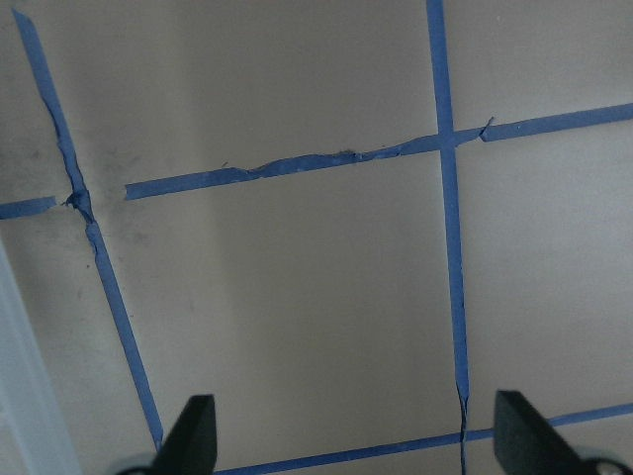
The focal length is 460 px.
The scene depth at the surface at 207,75 is 275 millimeters.
The surface at 361,407 appears at a camera distance of 352 millimeters.
Judging by eye, the surface at 441,125 is 289 millimeters from the camera.
The actual distance between the surface at 579,400 and the surface at 328,376 is close to 199 millimeters.
The estimated distance from the surface at 333,263 to the surface at 207,75 is 145 millimeters.
The image puts the surface at 328,376 at a depth of 342 millimeters.
The image puts the surface at 96,337 at a depth of 324 millimeters.
Straight-line distance, the surface at 441,125 to the surface at 96,337: 278 millimeters.
